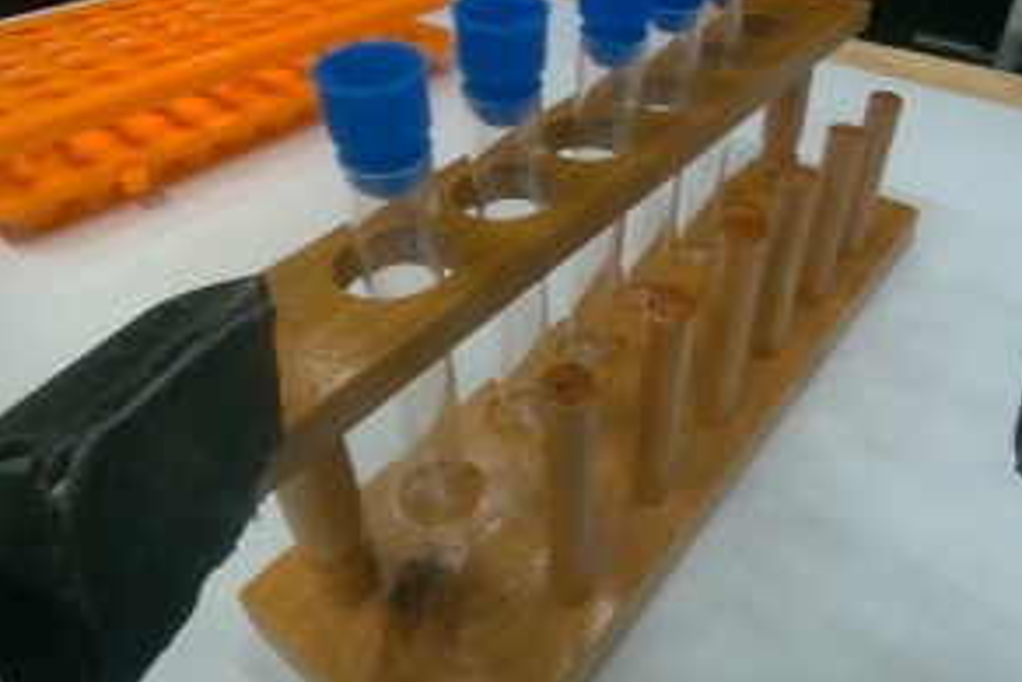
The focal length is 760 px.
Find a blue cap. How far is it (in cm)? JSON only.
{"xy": [502, 15], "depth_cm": 13.0}
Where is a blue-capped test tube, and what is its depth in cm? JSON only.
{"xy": [365, 75], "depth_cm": 11.5}
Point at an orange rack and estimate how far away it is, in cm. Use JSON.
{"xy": [61, 106], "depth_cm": 28.6}
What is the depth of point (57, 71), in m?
0.32
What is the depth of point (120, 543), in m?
0.06
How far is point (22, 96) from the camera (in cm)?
29.3
